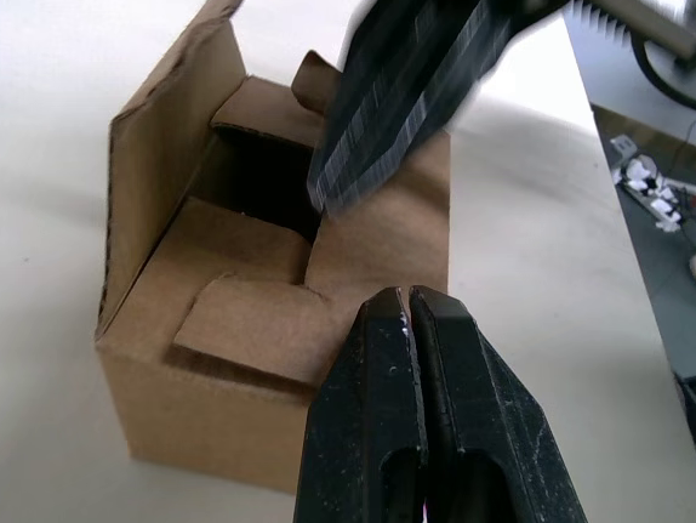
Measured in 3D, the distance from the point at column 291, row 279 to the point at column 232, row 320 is 1.9 centimetres.
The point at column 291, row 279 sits 10.4 centimetres from the camera.
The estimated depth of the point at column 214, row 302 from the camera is 9.0 centimetres.
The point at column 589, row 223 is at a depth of 23.9 centimetres.
